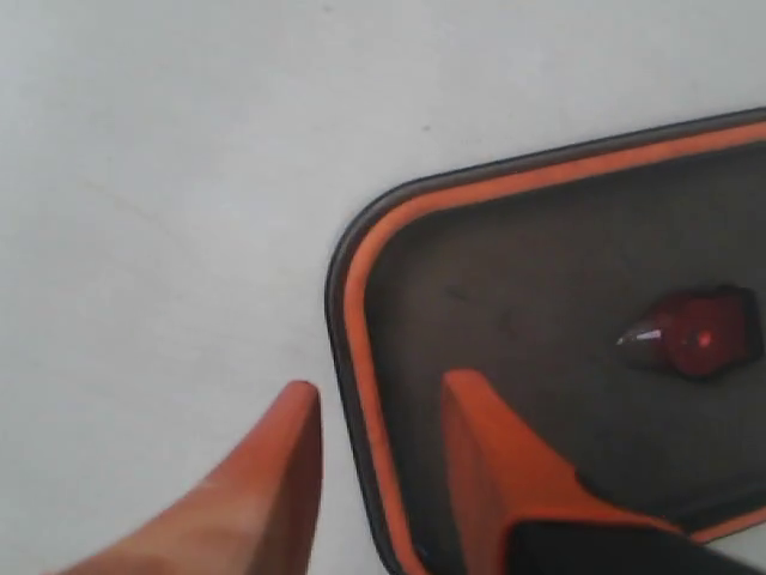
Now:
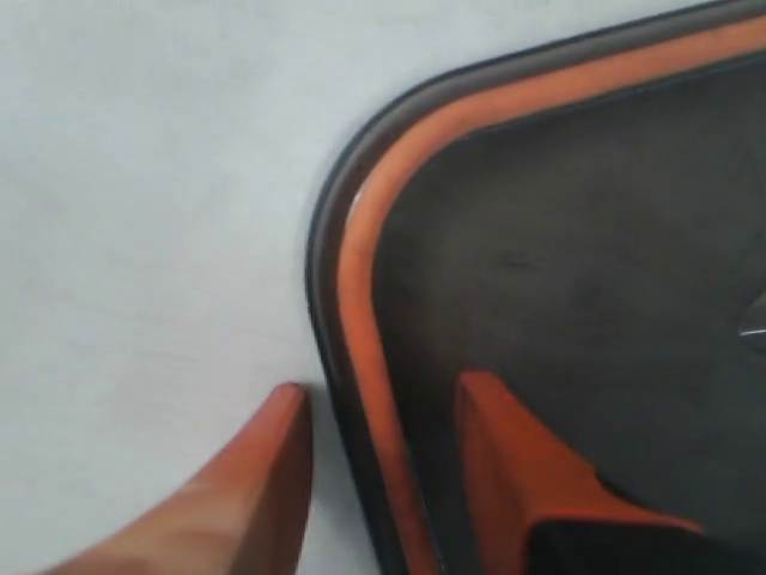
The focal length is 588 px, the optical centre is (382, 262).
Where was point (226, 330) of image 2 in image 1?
[277, 329]
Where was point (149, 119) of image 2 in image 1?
[244, 203]
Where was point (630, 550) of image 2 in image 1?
on the gripper
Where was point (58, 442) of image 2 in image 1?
[172, 391]
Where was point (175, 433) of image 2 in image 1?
[241, 391]
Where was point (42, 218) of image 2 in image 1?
[180, 256]
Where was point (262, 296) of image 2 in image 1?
[300, 310]
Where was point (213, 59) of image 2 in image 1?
[283, 172]
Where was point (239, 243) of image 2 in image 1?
[289, 277]
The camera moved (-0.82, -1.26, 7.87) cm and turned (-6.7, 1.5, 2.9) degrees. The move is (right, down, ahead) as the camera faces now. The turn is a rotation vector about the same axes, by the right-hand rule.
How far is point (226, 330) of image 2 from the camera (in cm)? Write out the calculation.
Match in image 1: (277, 329)
Lens distortion: small
Corrected for the turn = (277, 329) rotated by (6.7, -1.5, -2.9) degrees = (264, 266)
Shift in y = 266 - 330 = -64 px
Pixels from centre = 266 - 262 = 4 px
Depth = (focal length * move down - pixels from centre * move ahead) / shift = (588 * (-1.26) - 4 * 7.87) / (-64) = (-740.88 - 31.48) / (-64) = -772.36 / (-64) = 12.1 cm
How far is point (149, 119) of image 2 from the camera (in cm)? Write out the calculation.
Match in image 1: (244, 203)
Lens distortion: small
Corrected for the turn = (244, 203) rotated by (6.7, -1.5, -2.9) degrees = (220, 139)
Shift in x = 220 - 149 = 71 px
Pixels from centre = 220 - 382 = -162 px
Depth = (focal length * move right - pixels from centre * move ahead) / shift = (588 * (-0.82) - (-162) * 7.87) / 71 = (-482.16 - (-1274.94)) / 71 = 792.78 / 71 = 11.2 cm
